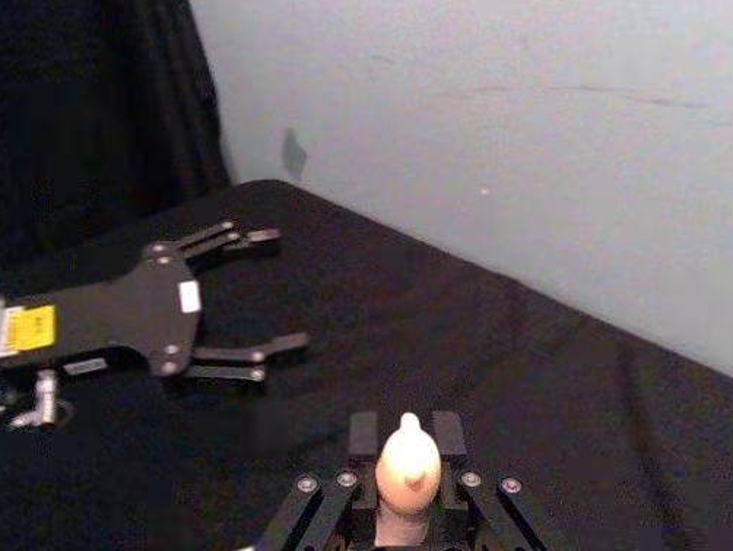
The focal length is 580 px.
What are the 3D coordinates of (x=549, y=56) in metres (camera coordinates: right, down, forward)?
(0.129, -0.154, 0.393)

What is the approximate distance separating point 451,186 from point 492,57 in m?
0.133

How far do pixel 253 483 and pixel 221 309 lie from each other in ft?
0.723

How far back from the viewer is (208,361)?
289 millimetres

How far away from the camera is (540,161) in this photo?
0.439 m

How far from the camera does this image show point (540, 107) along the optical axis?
0.418 m

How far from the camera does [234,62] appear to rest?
2.566 ft

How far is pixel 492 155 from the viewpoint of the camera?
0.477 m

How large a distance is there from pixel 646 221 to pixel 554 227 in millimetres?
80

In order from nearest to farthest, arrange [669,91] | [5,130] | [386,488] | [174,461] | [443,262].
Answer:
[386,488], [669,91], [174,461], [443,262], [5,130]

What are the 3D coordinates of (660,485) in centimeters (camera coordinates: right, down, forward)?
(16.3, 11.6, 31.8)

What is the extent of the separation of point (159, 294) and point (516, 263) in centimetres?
31.6

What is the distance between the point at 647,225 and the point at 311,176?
0.451m

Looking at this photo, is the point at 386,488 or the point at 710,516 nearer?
the point at 386,488

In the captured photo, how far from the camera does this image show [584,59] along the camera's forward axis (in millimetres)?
373

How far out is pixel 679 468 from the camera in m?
0.325

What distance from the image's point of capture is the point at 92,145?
0.833 meters

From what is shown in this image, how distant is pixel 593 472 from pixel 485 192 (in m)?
0.255

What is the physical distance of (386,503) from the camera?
0.144 meters

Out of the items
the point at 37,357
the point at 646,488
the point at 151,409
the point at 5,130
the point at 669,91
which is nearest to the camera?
the point at 37,357

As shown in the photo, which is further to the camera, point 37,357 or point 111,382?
point 111,382

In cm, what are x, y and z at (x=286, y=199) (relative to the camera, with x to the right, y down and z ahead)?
(-10.3, -9.9, 74.5)

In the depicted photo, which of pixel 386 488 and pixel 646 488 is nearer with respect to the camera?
pixel 386 488
